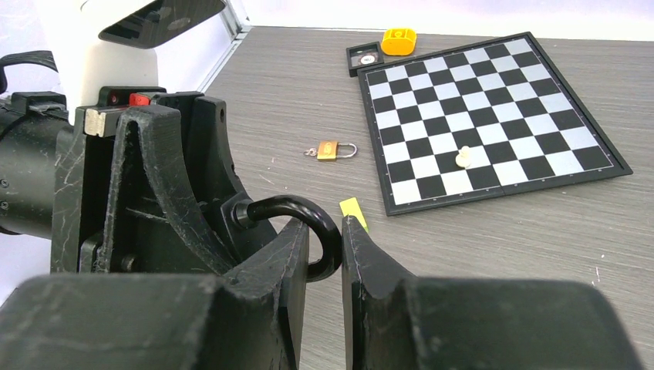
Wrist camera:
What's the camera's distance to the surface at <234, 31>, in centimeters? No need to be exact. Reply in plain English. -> The camera sees the surface at <234, 31> at a depth of 86 centimeters.
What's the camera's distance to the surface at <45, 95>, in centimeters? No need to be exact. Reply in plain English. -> The camera sees the surface at <45, 95> at a depth of 14 centimeters.
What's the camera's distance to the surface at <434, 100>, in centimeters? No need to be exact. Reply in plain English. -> The camera sees the surface at <434, 100> at a depth of 55 centimeters.
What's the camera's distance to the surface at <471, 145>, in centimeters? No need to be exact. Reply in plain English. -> The camera sees the surface at <471, 145> at a depth of 49 centimeters.
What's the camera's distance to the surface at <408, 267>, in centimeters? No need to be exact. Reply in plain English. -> The camera sees the surface at <408, 267> at a depth of 43 centimeters.
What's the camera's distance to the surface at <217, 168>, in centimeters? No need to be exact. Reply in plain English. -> The camera sees the surface at <217, 168> at a depth of 17 centimeters.
